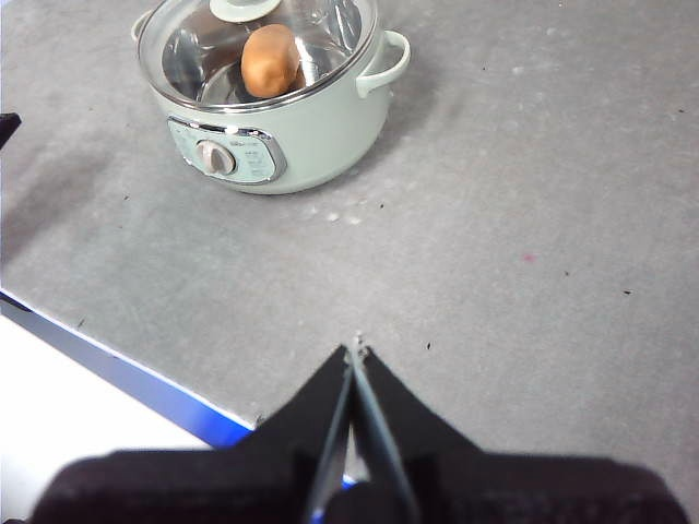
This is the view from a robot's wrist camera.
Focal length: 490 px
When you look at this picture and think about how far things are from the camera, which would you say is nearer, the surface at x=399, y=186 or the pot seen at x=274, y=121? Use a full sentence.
Of the surface at x=399, y=186 and the pot seen at x=274, y=121, nearest the camera position is the pot seen at x=274, y=121.
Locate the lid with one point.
x=311, y=33
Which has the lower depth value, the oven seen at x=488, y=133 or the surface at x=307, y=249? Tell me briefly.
I don't see the oven anywhere in the frame.
